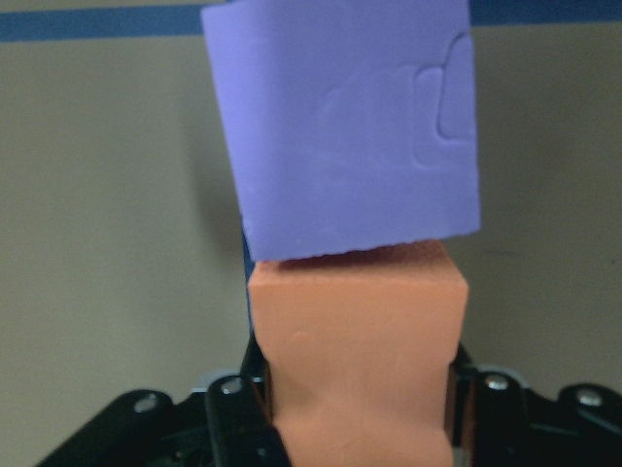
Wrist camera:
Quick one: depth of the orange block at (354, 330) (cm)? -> ~11.8 cm
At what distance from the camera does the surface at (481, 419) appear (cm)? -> ~9.4 cm
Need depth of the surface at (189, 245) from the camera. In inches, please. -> ~6.9 in
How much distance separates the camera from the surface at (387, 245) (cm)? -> ~13.0 cm
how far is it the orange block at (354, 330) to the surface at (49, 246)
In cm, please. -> ~13.2 cm
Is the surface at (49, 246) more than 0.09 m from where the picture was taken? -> Yes
